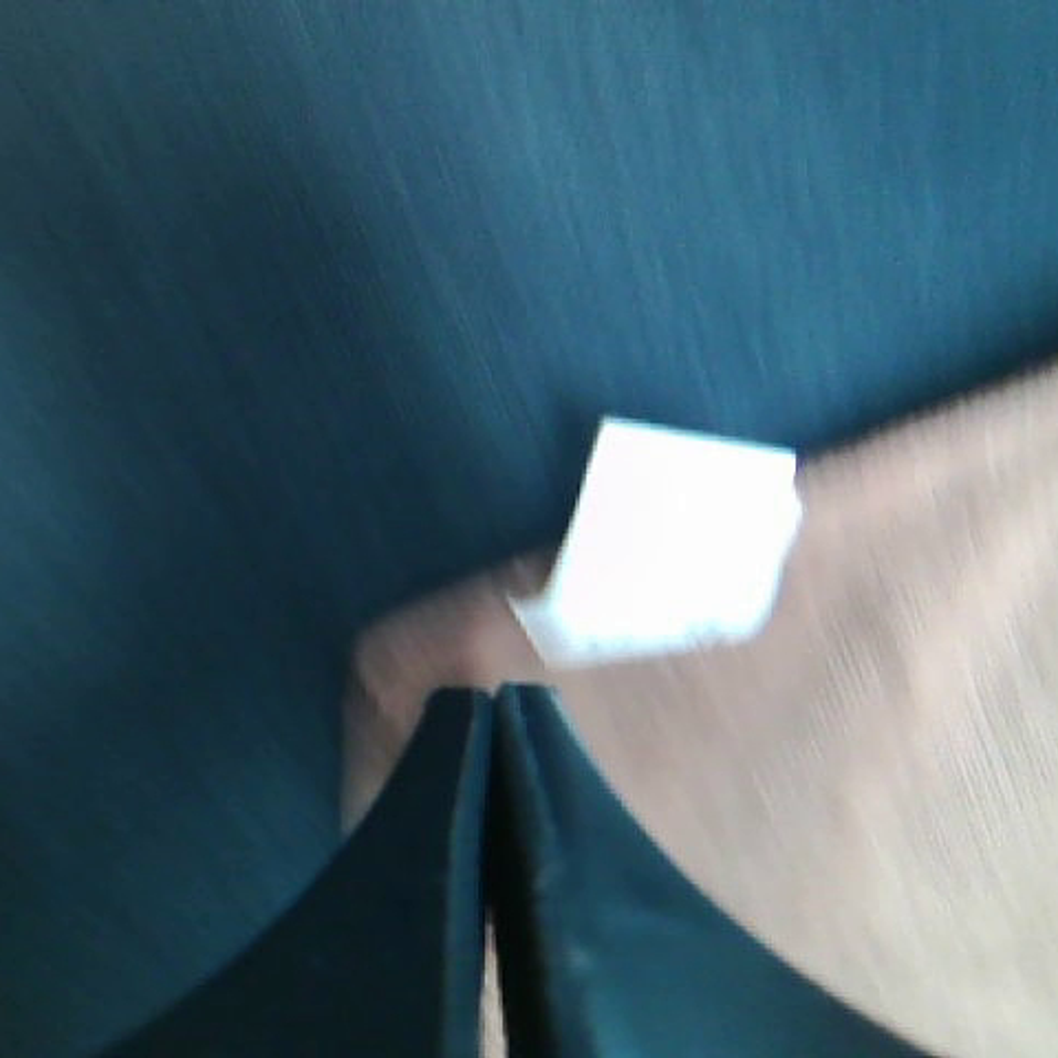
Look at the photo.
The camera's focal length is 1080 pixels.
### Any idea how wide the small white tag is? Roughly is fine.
My estimate is 0.04 metres.

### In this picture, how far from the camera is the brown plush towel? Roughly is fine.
It's about 0.18 metres away.

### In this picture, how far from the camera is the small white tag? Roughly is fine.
It's 0.17 metres away.

